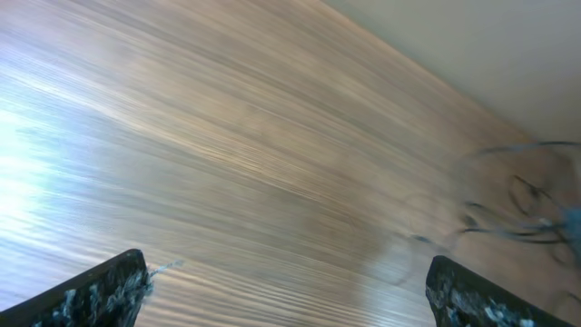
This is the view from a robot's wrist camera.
**Question:** How far back from the lens is the spot at (39, 272)?
**Answer:** Close to 27.4 cm.

**Question:** What is the depth value of the spot at (209, 191)?
**Answer:** It's about 36.5 cm away.

**Question:** the depth at the spot at (252, 74)?
**Answer:** It's about 44.5 cm away.

**Question:** Estimate the camera's range to the spot at (99, 91).
**Answer:** Estimated at 34.3 cm.

**Question:** What distance is the spot at (541, 293) from the camera at?
**Answer:** The camera is 59.9 cm from the spot at (541, 293).

**Question:** Which of the spot at (525, 211) and the spot at (14, 68) is the camera farther from?
**Answer:** That would be the spot at (525, 211).

